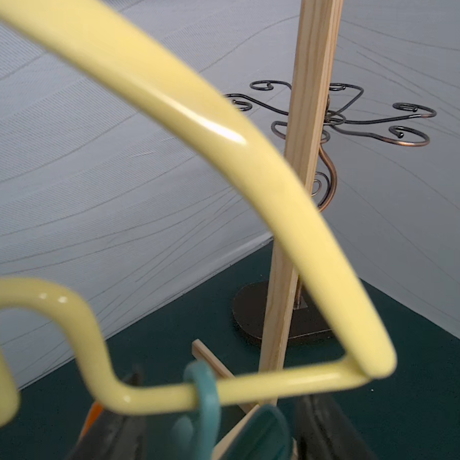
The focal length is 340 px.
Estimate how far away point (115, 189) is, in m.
0.473
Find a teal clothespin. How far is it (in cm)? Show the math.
Location: (196, 426)
Opposite edges: (170, 437), (213, 446)
Span in the image = sqrt((213 - 170)^2 + (446 - 437)^2) = 44 px
Actual span ≈ 1.1 cm
Distance from the camera = focal length * actual span / span in the image = 340 * 1.1 / 44 = 8.5 cm
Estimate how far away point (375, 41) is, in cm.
53.9
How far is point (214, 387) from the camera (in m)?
0.076
